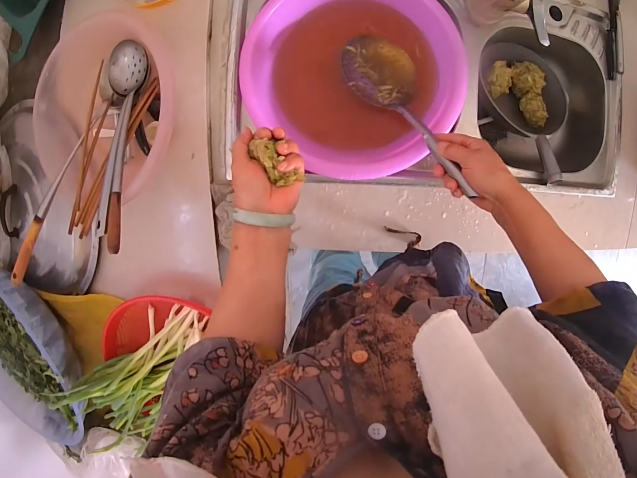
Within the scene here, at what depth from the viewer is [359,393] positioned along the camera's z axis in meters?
0.215

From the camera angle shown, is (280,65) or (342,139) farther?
(342,139)

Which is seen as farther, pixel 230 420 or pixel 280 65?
pixel 280 65

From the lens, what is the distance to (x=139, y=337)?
0.604 meters

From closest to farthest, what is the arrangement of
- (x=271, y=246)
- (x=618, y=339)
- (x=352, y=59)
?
(x=618, y=339) < (x=271, y=246) < (x=352, y=59)

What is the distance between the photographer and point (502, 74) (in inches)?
20.48

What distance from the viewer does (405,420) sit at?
0.195 meters

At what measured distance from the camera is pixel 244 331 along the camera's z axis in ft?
1.146

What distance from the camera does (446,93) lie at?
48.2 centimetres

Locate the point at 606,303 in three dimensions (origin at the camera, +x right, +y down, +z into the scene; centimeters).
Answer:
(28.1, 7.3, 24.7)

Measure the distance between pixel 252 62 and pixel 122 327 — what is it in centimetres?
54.9

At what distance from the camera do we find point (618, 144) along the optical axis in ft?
1.448

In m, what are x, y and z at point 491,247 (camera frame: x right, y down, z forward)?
(0.295, 0.019, 0.537)

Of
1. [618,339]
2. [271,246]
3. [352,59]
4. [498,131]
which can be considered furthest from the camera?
[498,131]

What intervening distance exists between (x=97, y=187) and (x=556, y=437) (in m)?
0.570

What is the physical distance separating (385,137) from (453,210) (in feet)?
0.649

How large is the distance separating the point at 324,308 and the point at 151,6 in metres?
0.519

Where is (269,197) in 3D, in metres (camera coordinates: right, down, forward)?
(-0.057, -0.047, 0.393)

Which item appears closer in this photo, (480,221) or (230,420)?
(230,420)

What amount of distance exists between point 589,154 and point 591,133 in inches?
1.73

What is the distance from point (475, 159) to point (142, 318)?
2.039 ft

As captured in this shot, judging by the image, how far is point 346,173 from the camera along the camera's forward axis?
0.506m

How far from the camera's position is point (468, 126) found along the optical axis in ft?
1.582
